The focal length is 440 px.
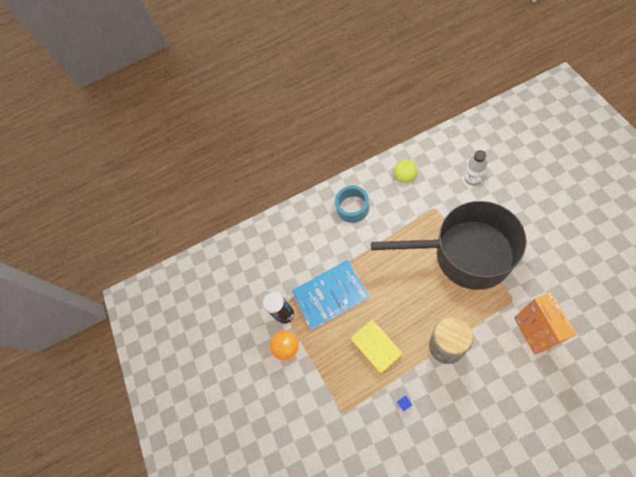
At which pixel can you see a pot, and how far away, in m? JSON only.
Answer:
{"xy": [473, 244], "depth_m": 1.164}

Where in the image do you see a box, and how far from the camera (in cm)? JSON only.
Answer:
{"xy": [544, 323], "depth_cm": 91.8}

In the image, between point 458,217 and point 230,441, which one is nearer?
point 230,441

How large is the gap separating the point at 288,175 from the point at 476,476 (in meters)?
1.816

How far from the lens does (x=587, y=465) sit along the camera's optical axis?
93.8 centimetres

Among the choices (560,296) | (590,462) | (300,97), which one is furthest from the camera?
(300,97)

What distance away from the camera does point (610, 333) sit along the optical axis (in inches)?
40.62

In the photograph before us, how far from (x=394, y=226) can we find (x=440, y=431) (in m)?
0.528

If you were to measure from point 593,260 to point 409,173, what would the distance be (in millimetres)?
511

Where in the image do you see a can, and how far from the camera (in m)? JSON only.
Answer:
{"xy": [278, 308], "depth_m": 1.046}

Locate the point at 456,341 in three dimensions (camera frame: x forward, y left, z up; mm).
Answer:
(936, -296, -220)

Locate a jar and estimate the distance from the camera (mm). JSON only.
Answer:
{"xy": [450, 340], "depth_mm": 938}

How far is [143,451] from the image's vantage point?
1097mm

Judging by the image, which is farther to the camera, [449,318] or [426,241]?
[426,241]

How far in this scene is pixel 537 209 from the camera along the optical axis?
1180 millimetres

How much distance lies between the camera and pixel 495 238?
116.1 centimetres

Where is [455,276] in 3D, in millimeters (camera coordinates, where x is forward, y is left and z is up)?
(1090, -341, -94)

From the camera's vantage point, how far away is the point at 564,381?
1.007m

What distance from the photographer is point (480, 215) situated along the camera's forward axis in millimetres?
1153

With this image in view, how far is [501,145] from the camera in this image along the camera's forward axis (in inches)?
50.11

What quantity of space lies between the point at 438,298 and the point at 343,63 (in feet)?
6.673
